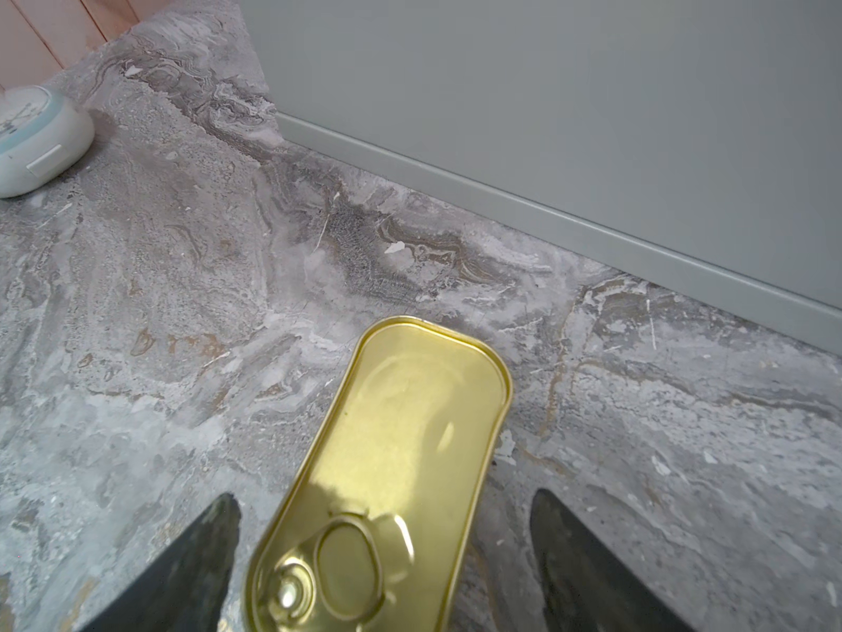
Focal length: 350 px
is the pale-blue clock at <17, 142> more right than the gripper fingers -> no
The gripper tips — how far from the gold tin at <403, 437>? [cm] -> 2.2 centimetres
How much further along its pointing direction must the tool tip go to reach the level of the pale-blue clock at <17, 142>? [cm] -> 23.9 centimetres
Looking through the gripper camera, what's the vertical distance between the gripper's aim line and the pale-blue clock at <17, 142>? [cm] -> 7.2 centimetres up
